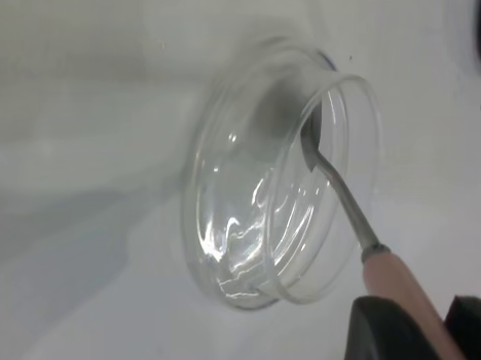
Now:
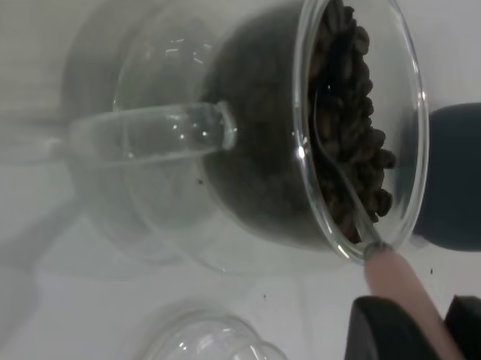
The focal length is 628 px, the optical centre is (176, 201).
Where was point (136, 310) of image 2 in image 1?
[226, 14]
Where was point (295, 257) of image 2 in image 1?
[378, 30]
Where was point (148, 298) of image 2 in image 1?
[239, 6]
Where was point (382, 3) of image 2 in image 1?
out of view
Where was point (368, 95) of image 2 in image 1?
out of view
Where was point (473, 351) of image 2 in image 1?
on the gripper
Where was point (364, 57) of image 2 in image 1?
out of view
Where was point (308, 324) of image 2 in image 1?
[374, 113]
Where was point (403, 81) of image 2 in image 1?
out of view
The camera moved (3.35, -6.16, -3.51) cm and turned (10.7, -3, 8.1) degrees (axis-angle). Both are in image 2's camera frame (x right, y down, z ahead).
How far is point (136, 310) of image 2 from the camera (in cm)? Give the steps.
Same point in image 1: (226, 14)
Lens distortion: small
Corrected for the turn = (226, 14) rotated by (-10.7, 3, -8.1) degrees = (239, 128)
Parallax in y = 128 − 310 = -182 px
Pixels from centre = 128 − 201 = -73 px
Depth = (focal length × move down − pixels from centre × move ahead) ÷ parallax = (628 × (-6.16) − (-73) × (-3.51)) ÷ (-182) = (-3868.48 − 256.23) ÷ (-182) = -4124.71 ÷ (-182) = 22.7 cm
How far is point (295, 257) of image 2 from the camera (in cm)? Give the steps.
Same point in image 1: (378, 30)
Lens distortion: small
Corrected for the turn = (378, 30) rotated by (-10.7, 3, -8.1) degrees = (389, 121)
Parallax in y = 121 − 257 = -136 px
Pixels from centre = 121 − 201 = -80 px
Depth = (focal length × move down − pixels from centre × move ahead) ÷ parallax = (628 × (-6.16) − (-80) × (-3.51)) ÷ (-136) = (-3868.48 − 280.8) ÷ (-136) = -4149.28 ÷ (-136) = 30.5 cm
